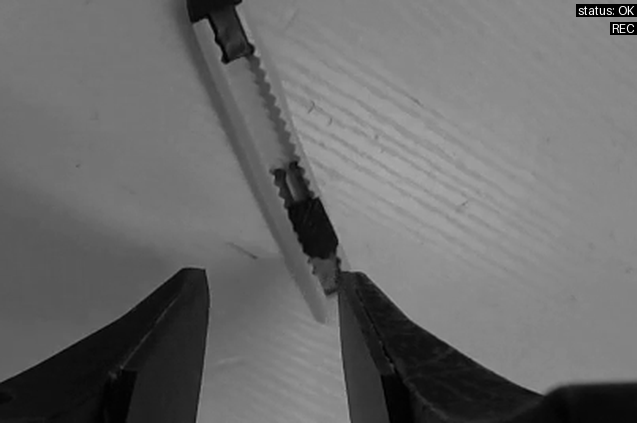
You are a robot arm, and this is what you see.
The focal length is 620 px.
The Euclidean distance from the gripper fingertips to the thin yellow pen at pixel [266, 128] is 1.6 inches.
